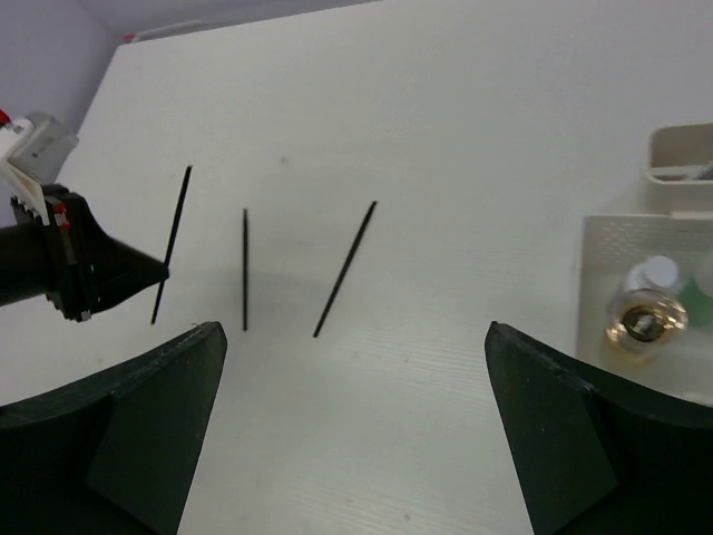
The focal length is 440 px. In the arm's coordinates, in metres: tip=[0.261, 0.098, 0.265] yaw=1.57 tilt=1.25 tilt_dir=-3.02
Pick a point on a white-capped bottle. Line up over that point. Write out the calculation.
White-capped bottle: at (657, 271)
Where the gripper would land: (472, 394)
Error right in the image ~ 0.133 m
Error up in the image ~ 0.057 m
Image right, in the arm's axes = (cos(yaw), sin(yaw)) = (cos(1.57), sin(1.57)) = (0.001, 1.000)
Image up, in the arm's axes = (-sin(yaw), cos(yaw)) = (-1.000, 0.001)
Move = error right * image right + error up * image up = 0.133 * (0.001, 1.000) + 0.057 * (-1.000, 0.001) = (-0.057, 0.133) m
Target = tip + move = (0.261, 0.098) + (-0.057, 0.133) = (0.204, 0.231) m
Distance to move = sqrt((-0.057)**2 + 0.133**2) = 0.145 m
Already lined up (within 0.02 m)? 0.145 >= 0.02, so no
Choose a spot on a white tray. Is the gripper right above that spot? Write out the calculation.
White tray: at (612, 251)
Where the gripper would land: (472, 394)
Error right in the image ~ 0.124 m
Error up in the image ~ 0.099 m
Image right, in the arm's axes = (cos(yaw), sin(yaw)) = (cos(1.57), sin(1.57)) = (0.001, 1.000)
Image up, in the arm's axes = (-sin(yaw), cos(yaw)) = (-1.000, 0.001)
Move = error right * image right + error up * image up = 0.124 * (0.001, 1.000) + 0.099 * (-1.000, 0.001) = (-0.099, 0.124) m
Target = tip + move = (0.261, 0.098) + (-0.099, 0.124) = (0.162, 0.222) m
Distance to move = sqrt((-0.099)**2 + 0.124**2) = 0.159 m
Lined up (within 0.02 m)? 0.159 >= 0.02, so no
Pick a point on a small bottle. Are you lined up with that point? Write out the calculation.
Small bottle: at (637, 321)
Where the gripper would land: (472, 394)
Error right in the image ~ 0.118 m
Error up in the image ~ 0.030 m
Image right, in the arm's axes = (cos(yaw), sin(yaw)) = (cos(1.57), sin(1.57)) = (0.001, 1.000)
Image up, in the arm's axes = (-sin(yaw), cos(yaw)) = (-1.000, 0.001)
Move = error right * image right + error up * image up = 0.118 * (0.001, 1.000) + 0.030 * (-1.000, 0.001) = (-0.030, 0.118) m
Target = tip + move = (0.261, 0.098) + (-0.030, 0.118) = (0.231, 0.216) m
Distance to move = sqrt((-0.030)**2 + 0.118**2) = 0.122 m
Lined up (within 0.02 m)? 0.122 >= 0.02, so no
